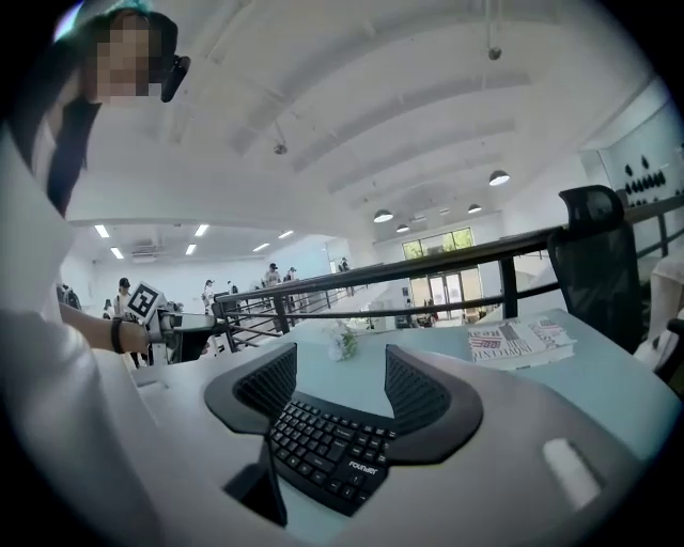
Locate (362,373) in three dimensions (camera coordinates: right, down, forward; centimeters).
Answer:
(5.2, 28.5, 38.4)

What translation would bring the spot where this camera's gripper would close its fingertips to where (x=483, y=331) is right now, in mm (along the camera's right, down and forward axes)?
(386, 123, 232)

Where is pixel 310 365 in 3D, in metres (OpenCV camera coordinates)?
(-0.108, 0.324, 0.473)

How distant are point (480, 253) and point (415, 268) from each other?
0.265 m

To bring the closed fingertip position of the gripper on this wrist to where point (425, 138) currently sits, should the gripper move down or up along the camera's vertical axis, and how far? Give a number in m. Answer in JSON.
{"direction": "up", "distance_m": 2.666}

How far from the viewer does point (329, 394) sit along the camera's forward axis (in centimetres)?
32.3

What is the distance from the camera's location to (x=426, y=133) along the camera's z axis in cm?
241.9

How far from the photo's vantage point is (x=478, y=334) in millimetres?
337

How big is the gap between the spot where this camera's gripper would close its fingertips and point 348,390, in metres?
0.326

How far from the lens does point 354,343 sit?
487 mm

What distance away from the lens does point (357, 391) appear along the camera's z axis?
1.043 feet

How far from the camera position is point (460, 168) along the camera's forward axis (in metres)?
3.219

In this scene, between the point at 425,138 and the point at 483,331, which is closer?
the point at 483,331

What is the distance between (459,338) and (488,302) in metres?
0.264

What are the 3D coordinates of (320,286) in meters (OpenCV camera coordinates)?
(-0.135, 0.116, 0.917)

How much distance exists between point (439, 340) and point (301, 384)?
0.428 m

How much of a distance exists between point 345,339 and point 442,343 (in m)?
0.300

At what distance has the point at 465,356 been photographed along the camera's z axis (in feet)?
1.048

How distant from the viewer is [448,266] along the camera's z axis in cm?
57.8

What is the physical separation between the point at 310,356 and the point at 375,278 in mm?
435

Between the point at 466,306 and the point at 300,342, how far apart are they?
738mm

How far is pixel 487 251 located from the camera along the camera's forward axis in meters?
0.489

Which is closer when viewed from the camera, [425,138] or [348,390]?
[348,390]
